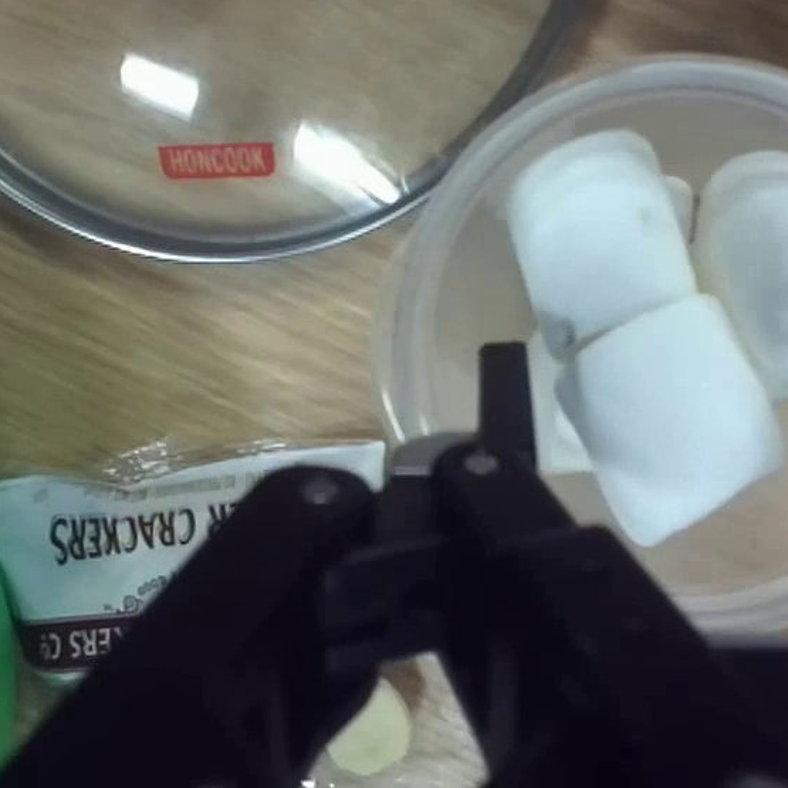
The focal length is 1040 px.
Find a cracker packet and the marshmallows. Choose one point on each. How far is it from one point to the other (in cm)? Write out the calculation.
Cracker packet: pixel (95, 561), depth ≈ 23.7 cm
Marshmallows: pixel (673, 412), depth ≈ 15.3 cm
Gap across the image ≈ 12.6 cm
Depth gap = 23.7 - 15.3 = 8.4 cm
Total distance = √(gap across the image² + depth gap²) = √(12.6² + 8.4²) = 15.1 cm
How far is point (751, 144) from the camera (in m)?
0.18
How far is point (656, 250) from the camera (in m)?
0.16
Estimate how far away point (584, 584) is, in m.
0.09
